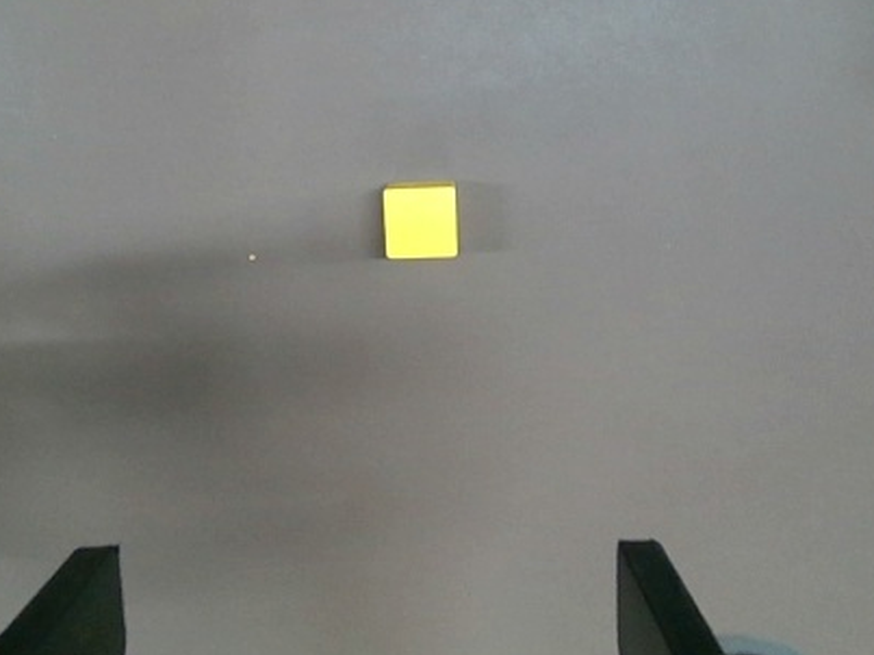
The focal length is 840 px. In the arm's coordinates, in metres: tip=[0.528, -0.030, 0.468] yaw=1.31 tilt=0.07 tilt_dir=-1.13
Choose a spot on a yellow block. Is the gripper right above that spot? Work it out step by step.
Yellow block: pixel (417, 211)
Spot straight below the gripper: (435, 242)
Offset right in the picture: about -0.012 m
Offset up in the picture: about 0.022 m
Picture right, in the arm's axes = (cos(yaw), sin(yaw)) = (cos(1.31), sin(1.31)) = (0.258, 0.966)
Picture up, in the arm's axes = (-sin(yaw), cos(yaw)) = (-0.966, 0.258)
Move = offset right * picture right + offset up * picture up = -0.012 * (0.258, 0.966) + 0.022 * (-0.966, 0.258) = (-0.024, -0.006) m
Target = tip + move = (0.528, -0.030) + (-0.024, -0.006) = (0.504, -0.036) m
Distance to move = sqrt((-0.024)^2 + (-0.006)^2) = 0.025 m
Lined up (within 0.02 m)? 0.025 >= 0.02, so no
